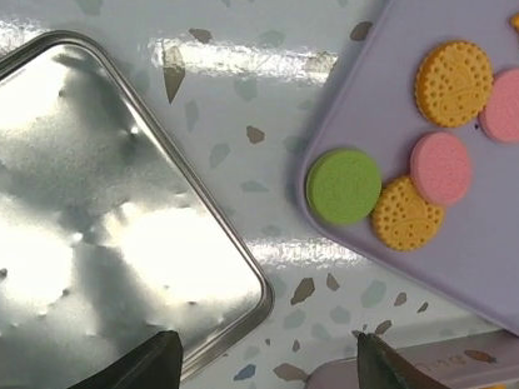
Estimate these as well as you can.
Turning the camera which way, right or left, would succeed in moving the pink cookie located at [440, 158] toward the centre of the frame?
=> Right.
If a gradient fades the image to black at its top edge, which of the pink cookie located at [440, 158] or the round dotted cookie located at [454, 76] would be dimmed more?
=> The round dotted cookie.
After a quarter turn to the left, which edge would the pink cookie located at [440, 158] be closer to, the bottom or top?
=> Top.
